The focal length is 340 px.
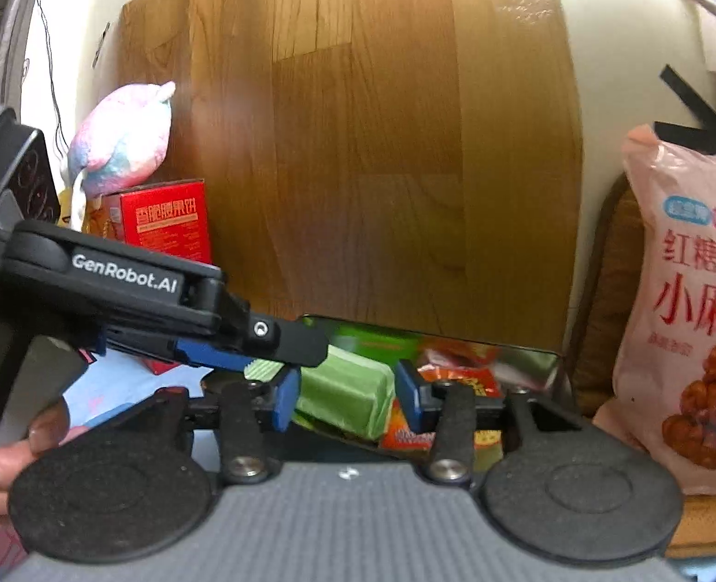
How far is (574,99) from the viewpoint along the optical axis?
172 mm

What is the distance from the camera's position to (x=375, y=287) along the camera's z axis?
312 millimetres

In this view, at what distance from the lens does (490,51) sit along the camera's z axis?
188 mm

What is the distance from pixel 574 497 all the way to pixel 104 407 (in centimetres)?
35.3

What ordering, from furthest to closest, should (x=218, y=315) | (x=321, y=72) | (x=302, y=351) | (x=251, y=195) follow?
1. (x=251, y=195)
2. (x=321, y=72)
3. (x=302, y=351)
4. (x=218, y=315)

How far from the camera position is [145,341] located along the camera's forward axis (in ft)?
0.49

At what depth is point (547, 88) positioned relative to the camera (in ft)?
0.58

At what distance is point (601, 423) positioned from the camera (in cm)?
19.3

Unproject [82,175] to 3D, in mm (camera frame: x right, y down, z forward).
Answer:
(-298, -125, 270)

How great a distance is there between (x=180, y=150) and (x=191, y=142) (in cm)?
2.3

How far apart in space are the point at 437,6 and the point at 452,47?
1.63 inches

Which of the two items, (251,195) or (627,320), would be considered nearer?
(627,320)

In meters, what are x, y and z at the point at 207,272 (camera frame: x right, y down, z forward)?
(-0.042, -0.005, 0.089)

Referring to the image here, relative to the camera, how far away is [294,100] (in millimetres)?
276

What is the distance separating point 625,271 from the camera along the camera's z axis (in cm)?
19.8

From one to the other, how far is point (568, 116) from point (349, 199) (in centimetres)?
18.8

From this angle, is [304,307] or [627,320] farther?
[304,307]

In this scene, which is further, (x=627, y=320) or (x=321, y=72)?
(x=321, y=72)

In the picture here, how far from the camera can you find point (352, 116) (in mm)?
256

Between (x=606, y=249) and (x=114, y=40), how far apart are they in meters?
0.76

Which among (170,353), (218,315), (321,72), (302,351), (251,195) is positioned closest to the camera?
(218,315)

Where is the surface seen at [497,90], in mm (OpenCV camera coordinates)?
(98, -138, 196)

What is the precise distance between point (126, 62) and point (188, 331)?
574 millimetres
